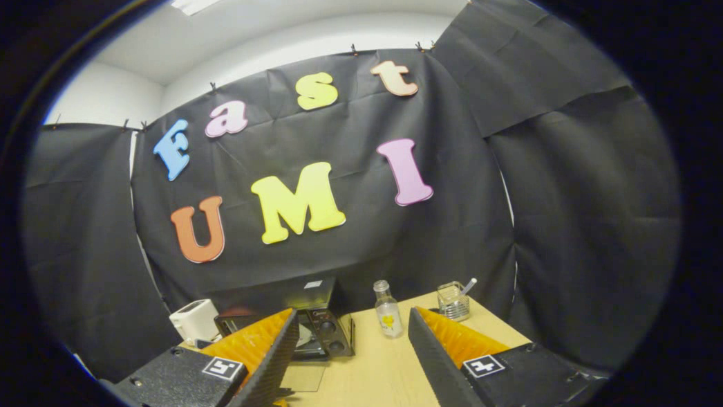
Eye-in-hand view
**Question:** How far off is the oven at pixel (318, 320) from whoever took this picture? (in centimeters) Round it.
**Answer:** about 43 cm

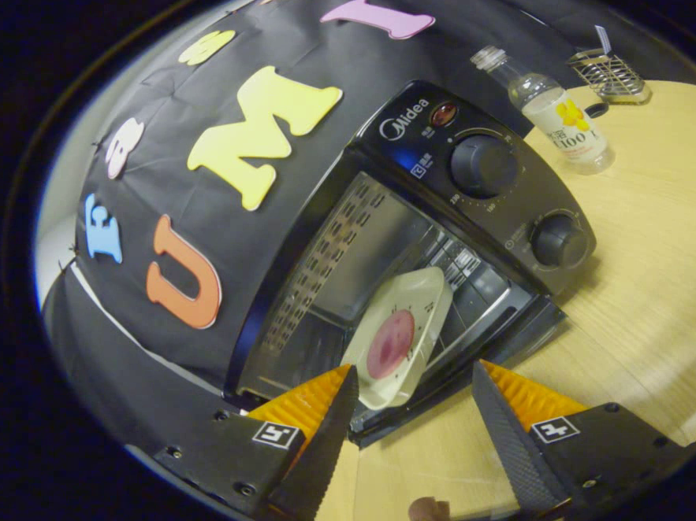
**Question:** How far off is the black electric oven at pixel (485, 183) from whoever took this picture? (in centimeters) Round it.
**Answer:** about 10 cm

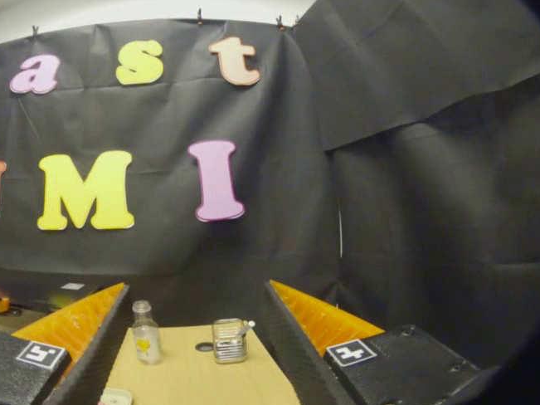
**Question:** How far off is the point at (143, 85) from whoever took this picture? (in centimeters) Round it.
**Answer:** about 80 cm

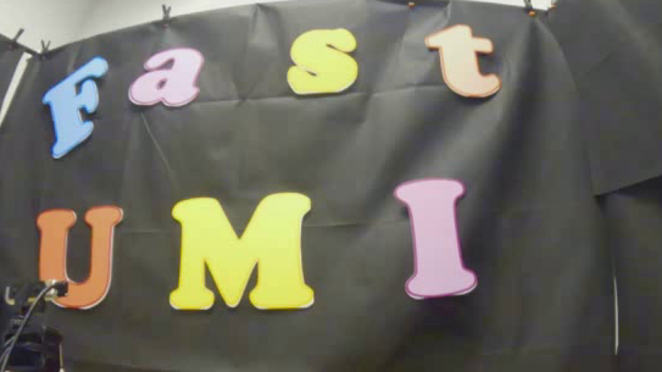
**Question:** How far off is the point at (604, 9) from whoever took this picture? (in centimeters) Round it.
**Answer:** about 76 cm

